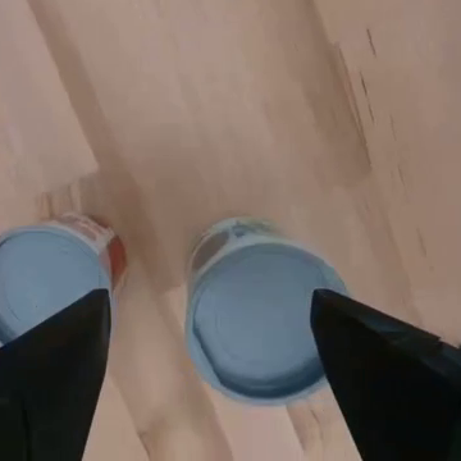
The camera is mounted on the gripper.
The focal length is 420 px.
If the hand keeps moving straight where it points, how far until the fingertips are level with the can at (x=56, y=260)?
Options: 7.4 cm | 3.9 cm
7.4 cm

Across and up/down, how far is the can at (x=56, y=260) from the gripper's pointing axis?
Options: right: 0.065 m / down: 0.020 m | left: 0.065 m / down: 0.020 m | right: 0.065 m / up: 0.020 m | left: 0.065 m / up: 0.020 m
left: 0.065 m / down: 0.020 m

